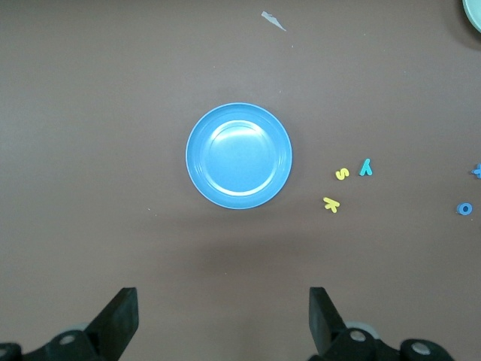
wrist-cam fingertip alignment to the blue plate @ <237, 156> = 0.0 centimeters to the right, 8.0 centimeters up
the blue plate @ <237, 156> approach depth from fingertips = 40.4 centimeters
